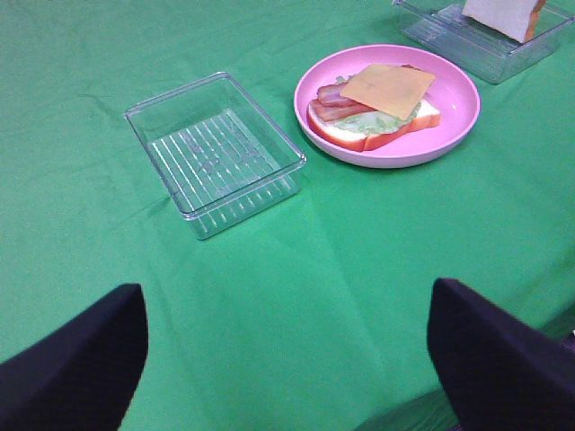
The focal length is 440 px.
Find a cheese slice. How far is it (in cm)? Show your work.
Pixel: (390, 89)
Opposite edges: (358, 74), (422, 98)
Size in pixels = √((422 − 358)² + (98 − 74)²) = 68 px
Actual size ≈ 8.4 cm
Depth = focal length × actual size / size in pixels = 440 × 8.4 / 68 = 54.4 cm
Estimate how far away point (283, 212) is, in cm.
45.3
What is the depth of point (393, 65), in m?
0.545
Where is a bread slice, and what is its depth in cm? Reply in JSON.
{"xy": [514, 18], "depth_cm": 60.4}
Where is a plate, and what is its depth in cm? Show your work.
Pixel: (452, 93)
Opposite edges: (295, 105), (480, 105)
Size in pixels = 480 − 295 = 185 px
Actual size ≈ 20.7 cm
Depth = focal length × actual size / size in pixels = 440 × 20.7 / 185 = 49.2 cm
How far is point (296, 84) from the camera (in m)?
0.595
